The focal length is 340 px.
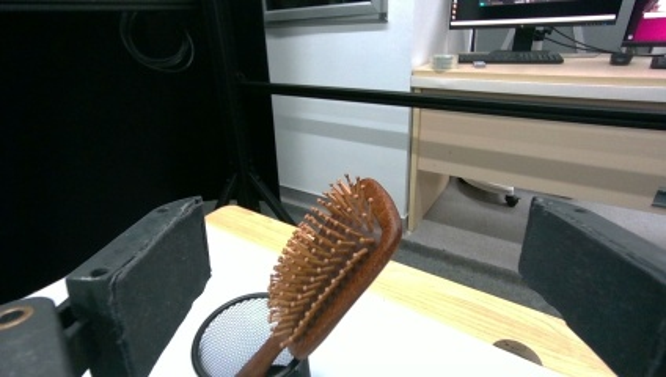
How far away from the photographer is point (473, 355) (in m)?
0.343

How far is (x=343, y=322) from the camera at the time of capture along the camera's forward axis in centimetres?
39.0

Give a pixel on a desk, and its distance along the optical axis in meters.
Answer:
[531, 146], 1.211 meters

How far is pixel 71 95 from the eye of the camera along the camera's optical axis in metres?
1.130

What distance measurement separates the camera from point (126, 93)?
4.166 ft

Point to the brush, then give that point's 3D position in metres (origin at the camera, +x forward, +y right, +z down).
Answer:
(338, 259), at (0.206, 0.004, 0.044)

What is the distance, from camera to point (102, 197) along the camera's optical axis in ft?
4.236

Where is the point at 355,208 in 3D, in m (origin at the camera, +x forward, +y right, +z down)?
(0.216, 0.015, 0.013)

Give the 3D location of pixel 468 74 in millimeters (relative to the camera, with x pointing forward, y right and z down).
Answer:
(1206, 486, -402)

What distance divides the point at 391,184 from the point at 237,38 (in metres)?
0.905

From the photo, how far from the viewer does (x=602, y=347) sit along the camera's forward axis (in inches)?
2.83

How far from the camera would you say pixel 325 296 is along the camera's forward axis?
20.6cm

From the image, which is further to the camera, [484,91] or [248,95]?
[248,95]

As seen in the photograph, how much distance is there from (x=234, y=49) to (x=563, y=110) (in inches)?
46.91

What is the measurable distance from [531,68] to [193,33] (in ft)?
4.300

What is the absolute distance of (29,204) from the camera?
1103 mm

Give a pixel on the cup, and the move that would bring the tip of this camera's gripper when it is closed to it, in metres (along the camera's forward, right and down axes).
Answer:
(228,343), offset (0.161, -0.092, 0.119)

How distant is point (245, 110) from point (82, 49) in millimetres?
615

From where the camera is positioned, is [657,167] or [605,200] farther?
[605,200]

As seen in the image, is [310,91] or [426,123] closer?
[310,91]
